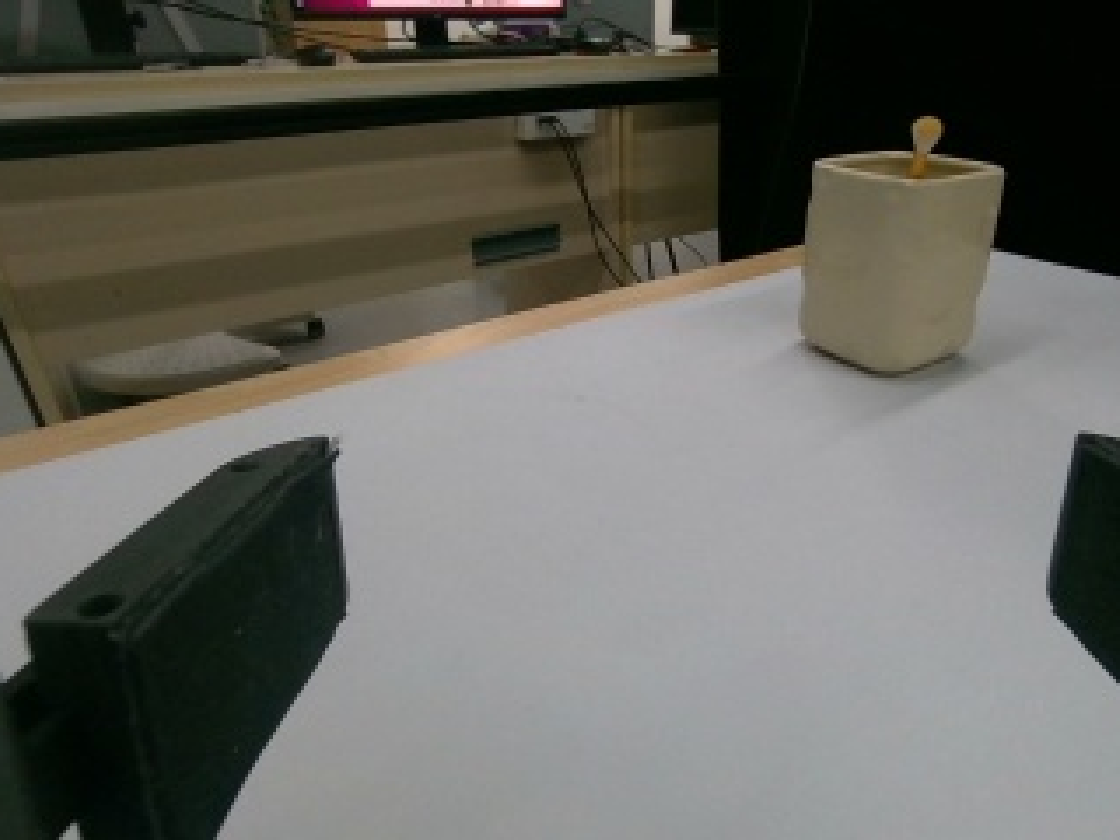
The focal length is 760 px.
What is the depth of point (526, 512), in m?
0.31
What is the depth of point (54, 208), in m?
1.14
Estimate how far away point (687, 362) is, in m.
0.45
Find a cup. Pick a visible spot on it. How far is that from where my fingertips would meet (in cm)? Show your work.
Where the fingertips would meet: pixel (678, 469), depth ~ 11.4 cm
Cup: pixel (897, 239), depth ~ 38.4 cm
Ahead = object depth - fingertip depth = 38.4 - 11.4 = 27.0 cm
Right of the fingertips ~ 13.4 cm
Down from the fingertips ~ -9.9 cm
Total distance = sqrt(ahead**2 + right**2 + down**2) = sqrt(27.0**2 + 13.4**2 + (-9.9)**2) = 31.7 cm
